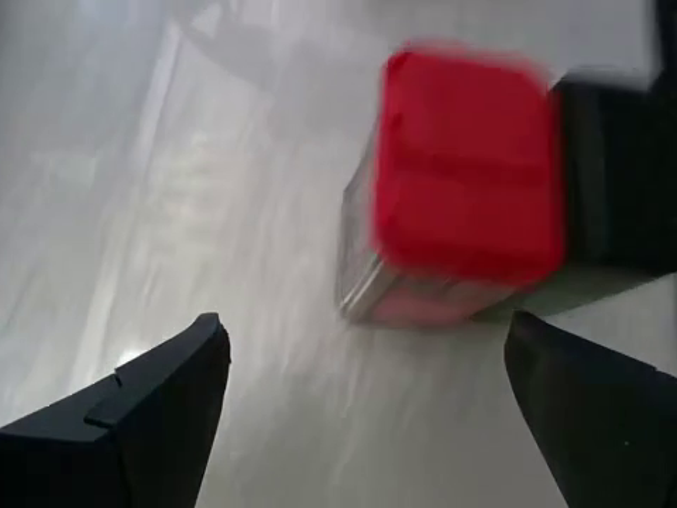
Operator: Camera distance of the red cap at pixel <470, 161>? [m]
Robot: 0.112 m, roughly.
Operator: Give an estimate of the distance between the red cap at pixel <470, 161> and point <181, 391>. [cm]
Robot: Around 8.2 cm.
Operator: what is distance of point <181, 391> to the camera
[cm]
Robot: Maybe 7.6 cm.
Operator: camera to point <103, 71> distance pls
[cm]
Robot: Its depth is about 20.2 cm.
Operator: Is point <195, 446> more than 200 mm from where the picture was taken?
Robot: no
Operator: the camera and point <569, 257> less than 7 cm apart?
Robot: no
